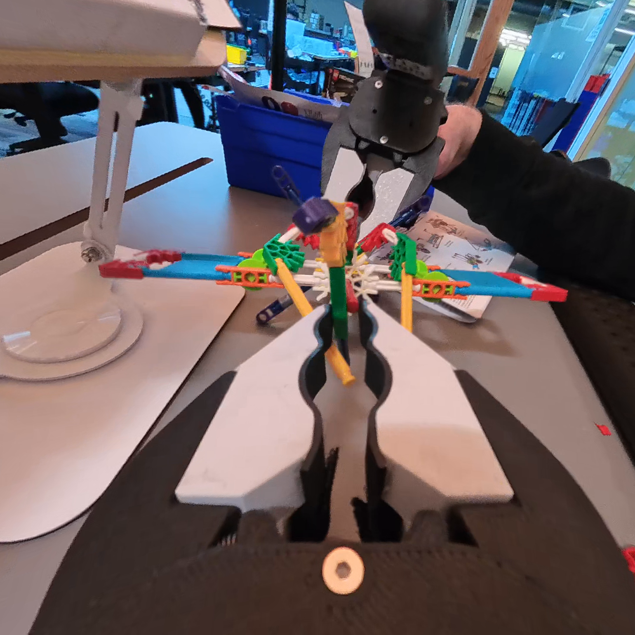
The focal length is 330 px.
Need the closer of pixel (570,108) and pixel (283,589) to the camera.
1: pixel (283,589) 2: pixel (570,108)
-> 1
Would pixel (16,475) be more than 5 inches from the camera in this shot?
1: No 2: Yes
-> 2
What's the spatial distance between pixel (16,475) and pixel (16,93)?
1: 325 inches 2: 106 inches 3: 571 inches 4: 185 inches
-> 2
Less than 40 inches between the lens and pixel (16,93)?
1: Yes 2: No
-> 2
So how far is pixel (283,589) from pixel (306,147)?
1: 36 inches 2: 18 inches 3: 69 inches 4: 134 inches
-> 2
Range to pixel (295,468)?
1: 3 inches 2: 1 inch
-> 1
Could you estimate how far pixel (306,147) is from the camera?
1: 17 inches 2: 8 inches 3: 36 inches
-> 1
